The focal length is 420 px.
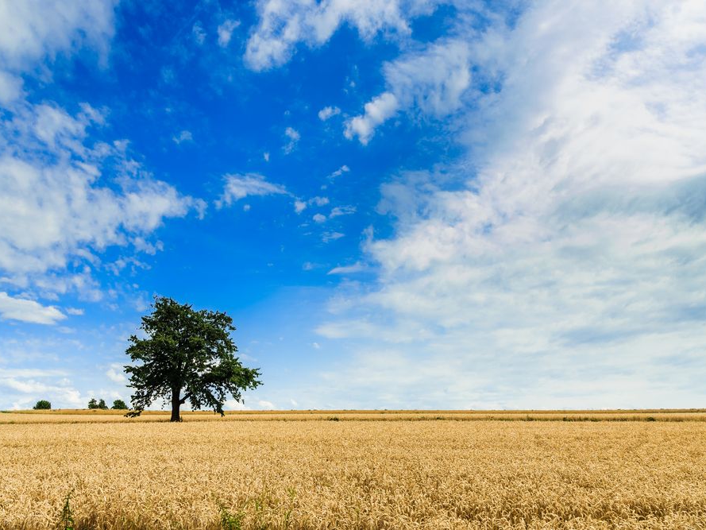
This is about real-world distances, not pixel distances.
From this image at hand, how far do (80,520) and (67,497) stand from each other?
2.87 feet

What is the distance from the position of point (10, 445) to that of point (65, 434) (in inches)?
187

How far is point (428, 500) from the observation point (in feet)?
24.2

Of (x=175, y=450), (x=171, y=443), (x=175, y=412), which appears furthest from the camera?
(x=175, y=412)

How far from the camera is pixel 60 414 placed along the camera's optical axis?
6973 centimetres

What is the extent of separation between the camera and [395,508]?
6.94m

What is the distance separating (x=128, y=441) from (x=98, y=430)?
10.2 metres

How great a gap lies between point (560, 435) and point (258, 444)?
54.7ft

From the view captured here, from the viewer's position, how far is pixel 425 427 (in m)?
30.1

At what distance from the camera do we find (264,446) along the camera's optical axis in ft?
57.1

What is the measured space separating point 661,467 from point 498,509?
25.6ft

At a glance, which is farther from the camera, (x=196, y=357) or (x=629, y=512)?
(x=196, y=357)

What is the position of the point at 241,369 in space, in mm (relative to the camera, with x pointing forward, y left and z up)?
(46325, 12320, -11633)

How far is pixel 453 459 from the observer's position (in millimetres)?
13145

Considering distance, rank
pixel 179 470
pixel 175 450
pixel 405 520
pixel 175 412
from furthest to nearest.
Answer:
1. pixel 175 412
2. pixel 175 450
3. pixel 179 470
4. pixel 405 520

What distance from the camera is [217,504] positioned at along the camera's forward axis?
715 centimetres

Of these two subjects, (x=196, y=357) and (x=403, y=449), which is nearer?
(x=403, y=449)

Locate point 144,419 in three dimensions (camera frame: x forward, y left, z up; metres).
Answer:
(50.88, 25.58, -19.00)

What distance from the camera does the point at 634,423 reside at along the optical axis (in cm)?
3767

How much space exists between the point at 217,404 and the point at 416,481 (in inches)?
1593

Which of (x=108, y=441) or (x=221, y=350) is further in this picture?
(x=221, y=350)

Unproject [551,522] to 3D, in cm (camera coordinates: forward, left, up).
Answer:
(657, -302, -395)

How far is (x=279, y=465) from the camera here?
1175 cm
